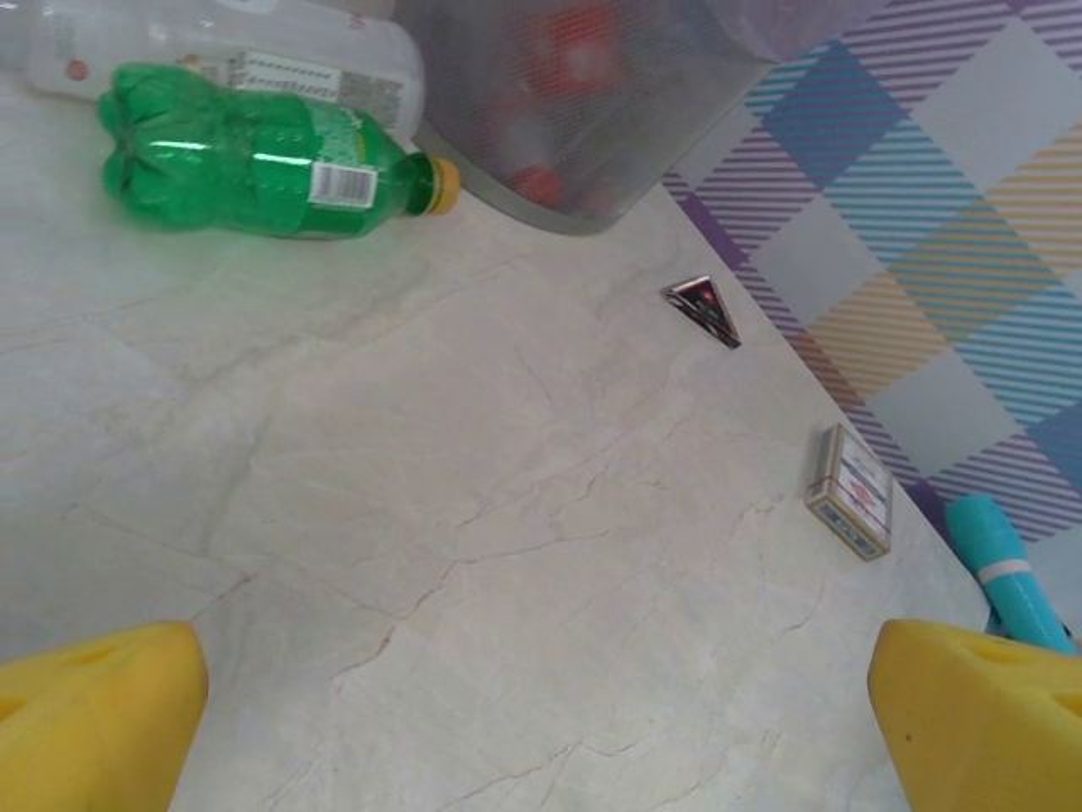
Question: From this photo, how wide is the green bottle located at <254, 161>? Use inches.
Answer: 2.3 in

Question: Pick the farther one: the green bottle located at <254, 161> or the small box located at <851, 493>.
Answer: the small box

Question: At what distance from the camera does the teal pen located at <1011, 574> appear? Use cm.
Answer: 50.1 cm

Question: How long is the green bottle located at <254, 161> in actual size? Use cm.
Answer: 14.2 cm

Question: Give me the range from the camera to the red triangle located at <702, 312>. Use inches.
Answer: 19.4 in

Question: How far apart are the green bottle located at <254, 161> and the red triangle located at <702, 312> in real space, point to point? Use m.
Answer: 0.331 m

